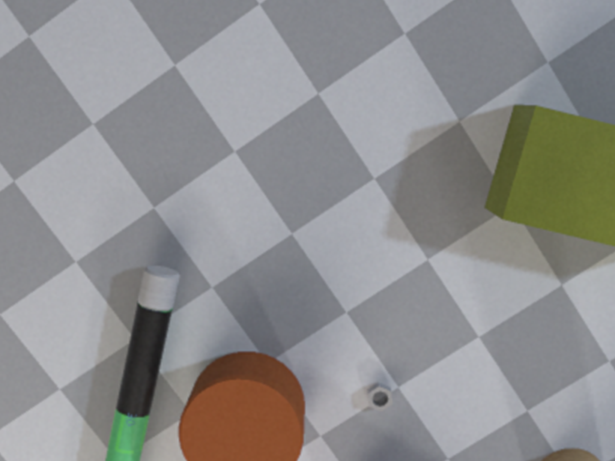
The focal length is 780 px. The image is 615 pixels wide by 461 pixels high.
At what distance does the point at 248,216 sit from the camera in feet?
1.009

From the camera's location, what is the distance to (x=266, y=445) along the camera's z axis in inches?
11.46

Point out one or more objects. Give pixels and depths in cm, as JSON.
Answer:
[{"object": "marker", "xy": [131, 418], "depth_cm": 30.8}, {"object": "block", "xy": [606, 183], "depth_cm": 27.3}, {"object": "nut", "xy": [381, 404], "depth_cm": 31.7}, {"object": "cylinder", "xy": [244, 422], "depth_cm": 29.0}]

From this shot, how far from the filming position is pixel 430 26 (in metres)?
0.295

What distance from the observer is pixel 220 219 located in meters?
0.308

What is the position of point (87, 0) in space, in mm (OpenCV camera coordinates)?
(-81, -85, 295)

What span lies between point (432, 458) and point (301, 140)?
0.144 metres

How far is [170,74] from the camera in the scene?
0.981 ft

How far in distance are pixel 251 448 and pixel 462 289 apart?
4.11 inches

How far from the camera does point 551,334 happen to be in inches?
12.37

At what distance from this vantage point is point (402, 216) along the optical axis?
0.307 metres

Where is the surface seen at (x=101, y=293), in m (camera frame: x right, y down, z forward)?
(-0.083, 0.026, 0.314)

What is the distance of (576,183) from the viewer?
273 millimetres
